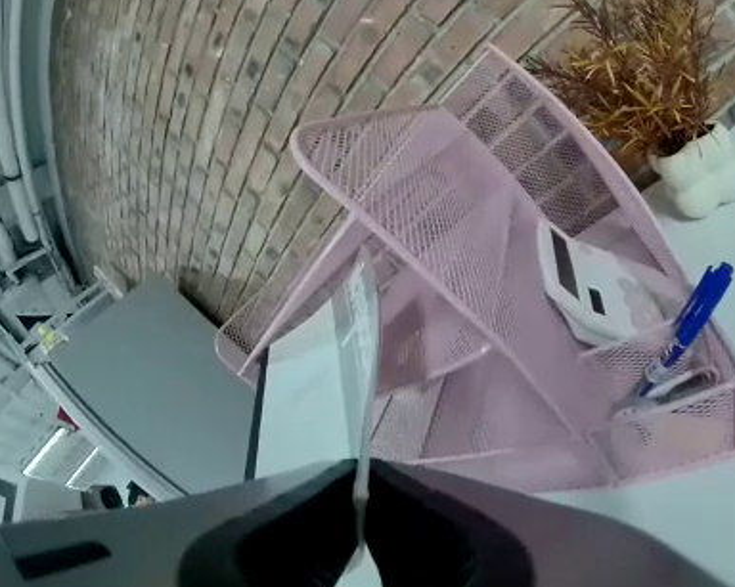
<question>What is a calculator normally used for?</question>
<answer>Doing arithmetic</answer>
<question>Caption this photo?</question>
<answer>A gripper holds a thin, pale item in front of a pink mesh desk organizer by a brick wall.</answer>
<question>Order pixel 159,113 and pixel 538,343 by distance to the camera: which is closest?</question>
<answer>pixel 538,343</answer>
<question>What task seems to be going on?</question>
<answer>The gripper seems to be putting a thin, flat item into a desk organizer or taking it out.</answer>
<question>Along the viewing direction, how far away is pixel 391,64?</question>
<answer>39.2 cm</answer>
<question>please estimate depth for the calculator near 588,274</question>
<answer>19.1 cm</answer>
